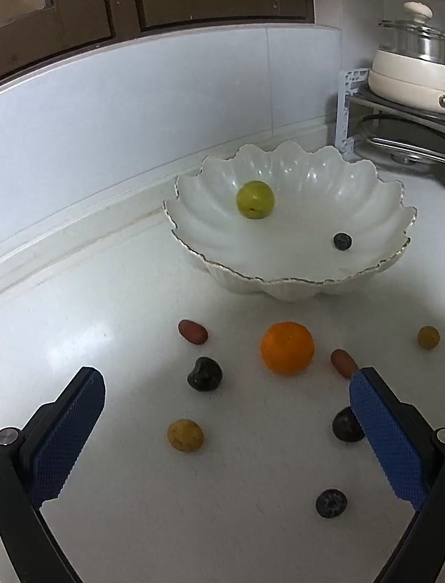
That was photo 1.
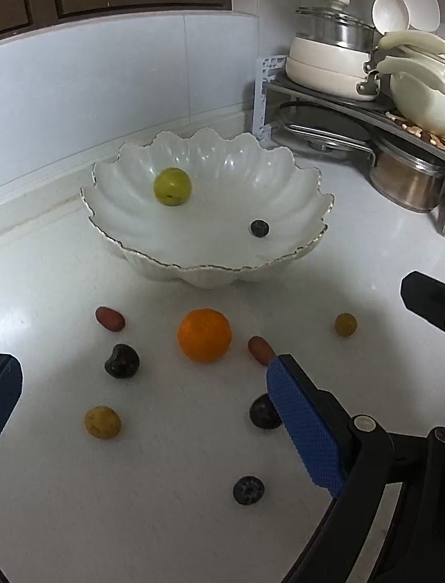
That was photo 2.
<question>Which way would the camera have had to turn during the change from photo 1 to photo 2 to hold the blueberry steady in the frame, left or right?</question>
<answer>left</answer>
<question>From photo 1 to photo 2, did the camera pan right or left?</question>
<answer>right</answer>
